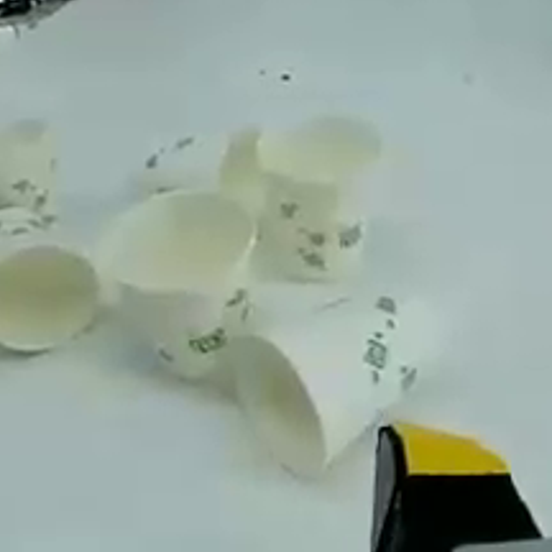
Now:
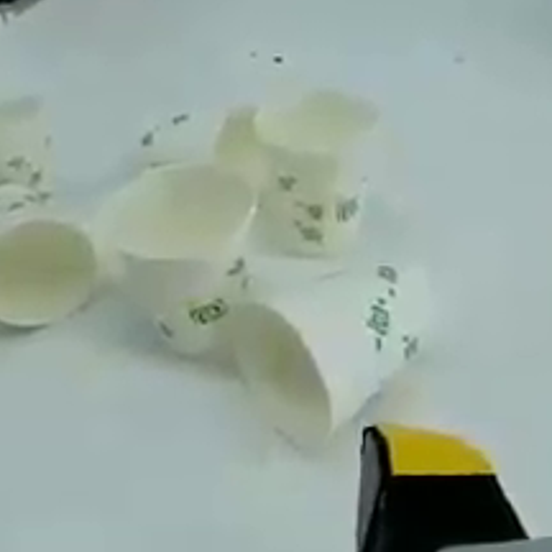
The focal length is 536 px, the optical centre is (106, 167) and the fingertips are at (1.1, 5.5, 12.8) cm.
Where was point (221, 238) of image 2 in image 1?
[221, 269]
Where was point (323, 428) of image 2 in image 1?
[318, 459]
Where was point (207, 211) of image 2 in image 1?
[208, 240]
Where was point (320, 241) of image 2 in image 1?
[323, 267]
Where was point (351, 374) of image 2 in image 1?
[347, 406]
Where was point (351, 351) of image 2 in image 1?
[347, 384]
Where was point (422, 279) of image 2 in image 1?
[424, 308]
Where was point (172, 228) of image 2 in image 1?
[173, 258]
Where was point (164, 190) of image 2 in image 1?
[167, 217]
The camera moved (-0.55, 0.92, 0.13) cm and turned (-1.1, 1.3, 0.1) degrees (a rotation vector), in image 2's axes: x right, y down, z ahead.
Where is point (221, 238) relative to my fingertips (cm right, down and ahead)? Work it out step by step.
In image 1: (221, 269)
Lens distortion: small
Without the rotation = (221, 269) rotated by (1.1, -1.3, -0.1) degrees = (208, 258)
Shift in y = 258 - 238 = 20 px
Pixels from centre = 258 - 167 = 91 px
Depth = (focal length * move down - pixels from centre * move ahead) / shift = (536 * 0.92 - 91 * 0.13) / 20 = (493.12 - 11.83) / 20 = 481.29 / 20 = 24.1 cm
Right of the camera ≈ 5.3 cm
Down from the camera ≈ 3.3 cm
From the fingertips = (right, down, depth) - fingertips = (5.3, 3.3, 24.1) - (1.1, 5.5, 12.8) = (4.2, -2.2, 11.3) cm
Between the fingers? no
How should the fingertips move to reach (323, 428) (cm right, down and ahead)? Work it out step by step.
In image 1: (318, 459)
Lens distortion: too large to triangulate
Depth ≈ 18.7 cm
Right of the camera ≈ 8.8 cm
Down from the camera ≈ 10.6 cm
From the fingertips = (right, down, depth) - fingertips = (8.8, 10.6, 18.7) - (1.1, 5.5, 12.8) = (7.7, 5.1, 5.9) cm
Between the fingers? no
